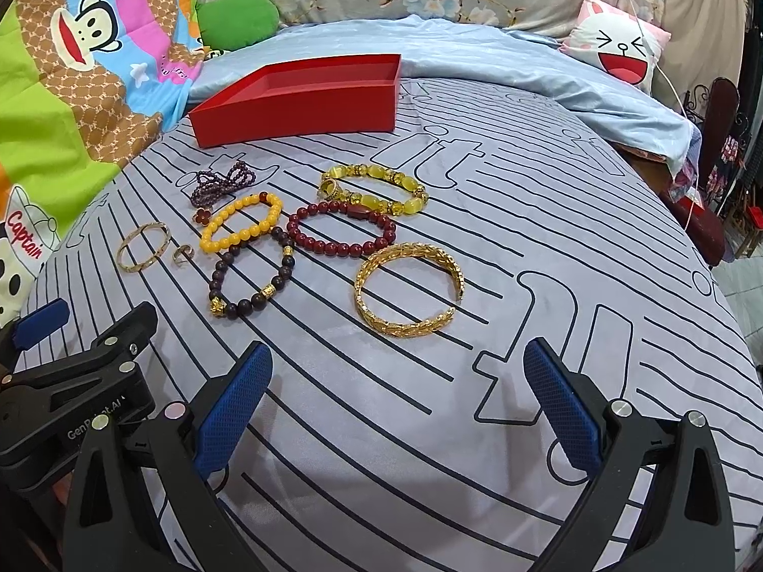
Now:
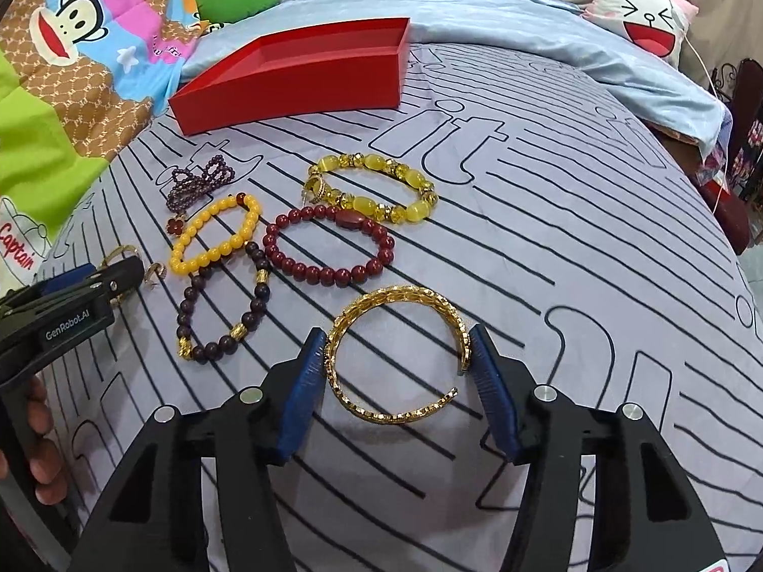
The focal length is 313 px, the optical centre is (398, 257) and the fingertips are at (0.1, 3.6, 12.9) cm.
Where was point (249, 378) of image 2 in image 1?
[276, 328]
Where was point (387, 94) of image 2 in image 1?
[383, 119]
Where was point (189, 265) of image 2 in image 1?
[221, 243]
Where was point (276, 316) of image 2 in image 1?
[300, 280]
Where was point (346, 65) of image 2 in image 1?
[346, 94]
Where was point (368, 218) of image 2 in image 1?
[373, 211]
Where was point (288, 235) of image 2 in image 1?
[306, 223]
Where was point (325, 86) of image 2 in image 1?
[329, 112]
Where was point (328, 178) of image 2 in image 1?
[338, 183]
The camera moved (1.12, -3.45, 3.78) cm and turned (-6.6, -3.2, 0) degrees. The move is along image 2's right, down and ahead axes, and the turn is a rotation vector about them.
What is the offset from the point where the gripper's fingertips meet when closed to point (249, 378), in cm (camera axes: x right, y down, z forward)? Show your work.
Same point in image 1: (276, 328)
Lens distortion: too large to triangulate
Depth ≈ 11.8 cm
Right of the camera ≈ -6.5 cm
Down from the camera ≈ 5.3 cm
Offset = (right, down, depth) - fingertips = (-6.5, 5.3, 11.8) - (0.1, 3.6, 12.9) = (-6.6, 1.7, -1.1) cm
Would closing now pinch that exact spot? no
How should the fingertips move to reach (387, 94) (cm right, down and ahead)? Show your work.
Same point in image 1: (383, 119)
Lens distortion: too large to triangulate
Depth ≈ 23.8 cm
Right of the camera ≈ -0.9 cm
Down from the camera ≈ -13.8 cm
Offset = (right, down, depth) - fingertips = (-0.9, -13.8, 23.8) - (0.1, 3.6, 12.9) = (-1.0, -17.4, 10.9) cm
Would closing now pinch that exact spot? no
